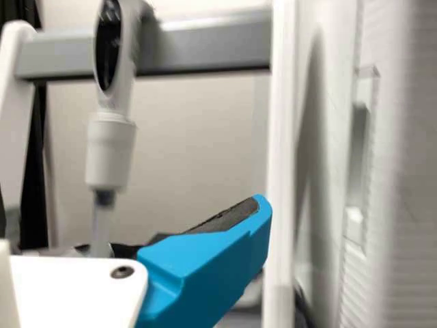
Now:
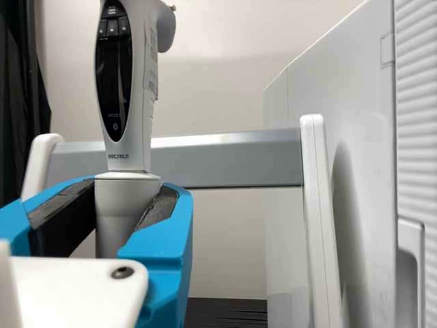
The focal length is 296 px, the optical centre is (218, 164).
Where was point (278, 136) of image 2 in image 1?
[250, 17]
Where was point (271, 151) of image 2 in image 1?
[242, 32]
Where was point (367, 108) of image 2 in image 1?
out of view
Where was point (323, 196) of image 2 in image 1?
[289, 72]
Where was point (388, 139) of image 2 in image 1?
out of view
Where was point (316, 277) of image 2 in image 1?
[274, 149]
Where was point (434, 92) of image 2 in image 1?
out of view
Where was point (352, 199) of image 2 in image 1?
[321, 84]
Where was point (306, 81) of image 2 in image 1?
out of view
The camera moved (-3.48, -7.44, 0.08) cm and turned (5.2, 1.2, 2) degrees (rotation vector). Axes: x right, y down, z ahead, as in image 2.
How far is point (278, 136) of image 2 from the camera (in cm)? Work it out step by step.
In image 1: (250, 17)
Lens distortion: small
Corrected for the turn = (250, 17) rotated by (-5.2, -1.2, -2) degrees = (238, 48)
Shift in y = 48 − 136 = -88 px
Pixels from centre = 48 − 164 = -116 px
Depth = (focal length × move down − pixels from centre × move ahead) / shift = (296 × (-7.44) − (-116) × 0.08) / (-88) = (-2202.24 − (-9.28)) / (-88) = -2192.96 / (-88) = 24.9 cm
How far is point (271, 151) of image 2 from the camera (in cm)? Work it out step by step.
In image 1: (242, 32)
Lens distortion: small
Corrected for the turn = (242, 32) rotated by (-5.2, -1.2, -2) degrees = (231, 63)
Shift in y = 63 − 151 = -88 px
Pixels from centre = 63 − 164 = -101 px
Depth = (focal length × move down − pixels from centre × move ahead) / shift = (296 × (-7.44) − (-101) × 0.08) / (-88) = (-2202.24 − (-8.08)) / (-88) = -2194.16 / (-88) = 24.9 cm
